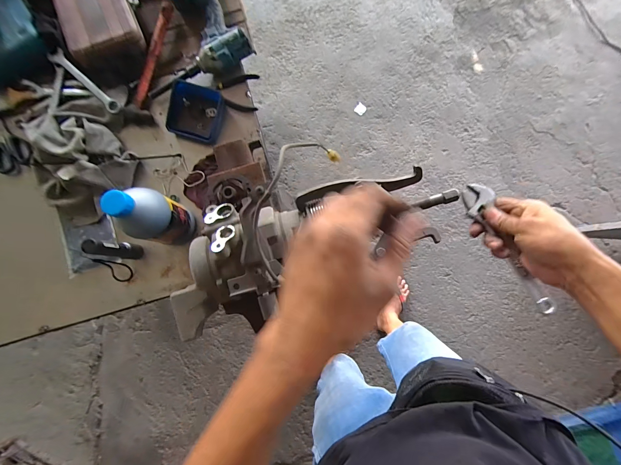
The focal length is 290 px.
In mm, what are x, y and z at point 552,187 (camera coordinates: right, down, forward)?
(1125, -211, 1362)

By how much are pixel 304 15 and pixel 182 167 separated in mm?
1238

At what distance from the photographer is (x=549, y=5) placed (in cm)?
141.9

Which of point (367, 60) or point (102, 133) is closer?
point (102, 133)

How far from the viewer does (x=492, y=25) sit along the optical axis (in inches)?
56.11

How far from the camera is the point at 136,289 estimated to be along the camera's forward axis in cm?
62.6

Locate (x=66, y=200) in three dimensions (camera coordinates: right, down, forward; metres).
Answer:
(-0.519, -0.068, 0.623)

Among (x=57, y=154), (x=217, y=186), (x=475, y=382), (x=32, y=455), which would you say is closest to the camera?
(x=475, y=382)

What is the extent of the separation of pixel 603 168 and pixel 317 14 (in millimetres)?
1528

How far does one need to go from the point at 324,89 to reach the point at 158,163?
3.390 ft

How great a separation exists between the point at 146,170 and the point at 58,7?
0.372m

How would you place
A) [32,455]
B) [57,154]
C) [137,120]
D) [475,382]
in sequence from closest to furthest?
[475,382] < [57,154] < [137,120] < [32,455]

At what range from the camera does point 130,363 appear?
1373 mm

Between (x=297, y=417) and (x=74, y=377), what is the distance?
0.998m

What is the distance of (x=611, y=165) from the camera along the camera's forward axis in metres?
1.352

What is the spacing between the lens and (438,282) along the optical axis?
1341mm

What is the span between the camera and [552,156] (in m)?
1.370

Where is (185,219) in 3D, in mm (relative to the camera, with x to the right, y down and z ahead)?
(-255, -27, 599)

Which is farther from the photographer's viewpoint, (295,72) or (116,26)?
(295,72)

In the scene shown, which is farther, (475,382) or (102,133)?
(102,133)

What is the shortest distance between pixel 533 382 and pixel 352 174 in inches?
46.72

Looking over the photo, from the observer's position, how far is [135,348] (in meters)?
1.363

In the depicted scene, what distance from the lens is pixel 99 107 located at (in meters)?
0.631
